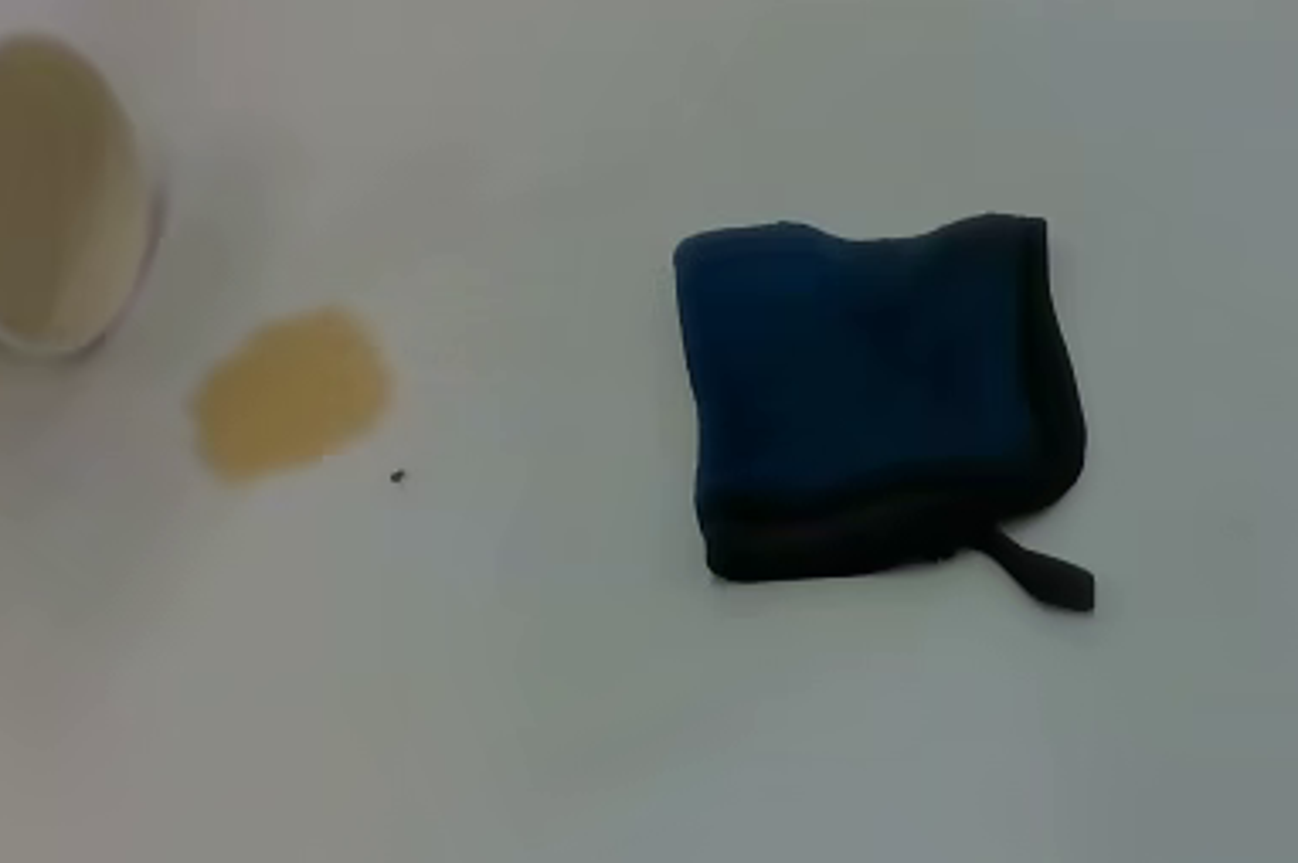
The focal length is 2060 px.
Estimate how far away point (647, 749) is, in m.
0.532
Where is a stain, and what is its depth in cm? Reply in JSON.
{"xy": [307, 382], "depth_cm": 60.8}
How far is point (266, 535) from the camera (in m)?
0.578
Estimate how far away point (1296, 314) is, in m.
0.601
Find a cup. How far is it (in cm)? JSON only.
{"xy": [18, 168], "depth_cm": 60.0}
